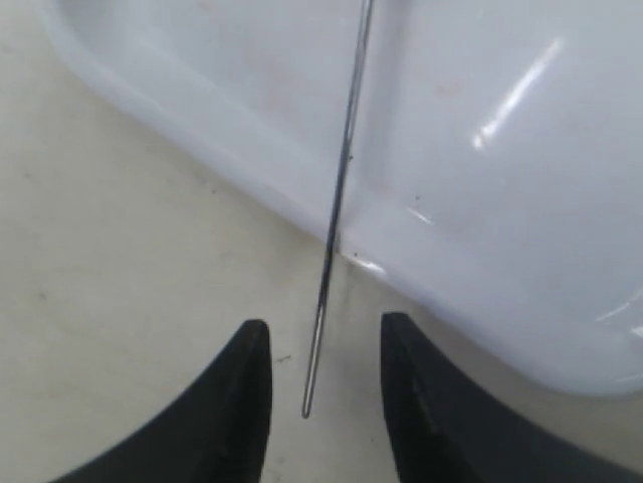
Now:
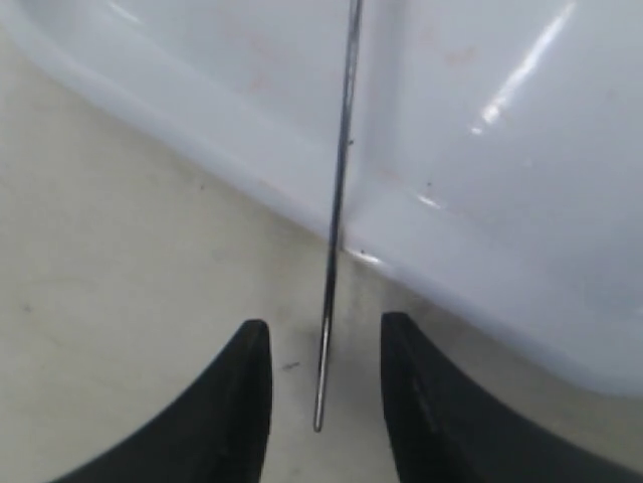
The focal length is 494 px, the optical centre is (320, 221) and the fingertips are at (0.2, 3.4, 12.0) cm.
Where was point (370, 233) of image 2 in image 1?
[364, 239]
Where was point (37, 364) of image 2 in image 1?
[46, 350]
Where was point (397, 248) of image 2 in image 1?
[387, 253]
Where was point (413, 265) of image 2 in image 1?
[401, 269]
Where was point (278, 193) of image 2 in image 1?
[284, 199]
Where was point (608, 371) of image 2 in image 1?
[569, 371]
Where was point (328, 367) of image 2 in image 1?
[318, 360]
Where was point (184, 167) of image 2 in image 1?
[198, 172]
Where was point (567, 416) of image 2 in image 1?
[532, 413]
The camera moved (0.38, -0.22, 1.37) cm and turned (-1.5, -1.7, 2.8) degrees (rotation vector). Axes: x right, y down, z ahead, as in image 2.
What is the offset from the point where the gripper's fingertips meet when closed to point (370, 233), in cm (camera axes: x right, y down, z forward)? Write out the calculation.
Match in image 1: (364, 239)
Lens distortion: small
With the camera's turn undone = (364, 239) rotated by (1.5, 1.7, -2.8) degrees = (379, 224)
Disparity in x = 379 - 370 = 9 px, too small to triangulate
Estimated depth ≈ 11.5 cm
Right of the camera = (x - centre x) × depth / focal length = (370 - 320) × 11.5 / 494 = 1.2 cm
Down from the camera = (y - centre y) × depth / focal length = (233 - 221) × 11.5 / 494 = 0.3 cm
Offset = (right, down, depth) - fingertips = (1.2, 0.3, 11.5) - (0.2, 3.4, 12.0) = (1.0, -3.1, -0.5) cm
Would the fingertips close on that exact spot? no
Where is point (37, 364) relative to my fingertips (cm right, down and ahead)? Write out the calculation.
Match in image 1: (46, 350)
Lens distortion: small
With the camera's turn undone = (46, 350) rotated by (1.5, 1.7, -2.8) degrees = (73, 347)
Disparity in x = 73 - 37 = 36 px
Pixels from centre = 73 - 320 = -247 px
Depth = (focal length × move right - pixels from centre × move ahead) / disparity = (494 × 0.38 - (-247) × 1.37) / 36 = (187.72 - (-338.39)) / 36 = 526.11 / 36 = 14.6 cm
Right of the camera ≈ -8.2 cm
Down from the camera ≈ 4.2 cm
Offset = (right, down, depth) - fingertips = (-8.2, 4.2, 14.6) - (0.2, 3.4, 12.0) = (-8.4, 0.8, 2.6) cm
Would the fingertips close on that exact spot? no
